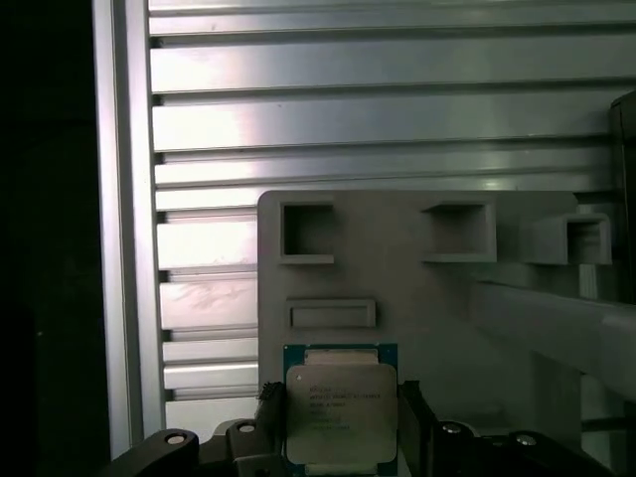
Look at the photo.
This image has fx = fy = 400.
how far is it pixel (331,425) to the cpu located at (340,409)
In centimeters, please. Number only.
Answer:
0.7
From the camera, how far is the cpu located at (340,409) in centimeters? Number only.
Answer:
14.8
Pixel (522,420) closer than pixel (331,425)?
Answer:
No.
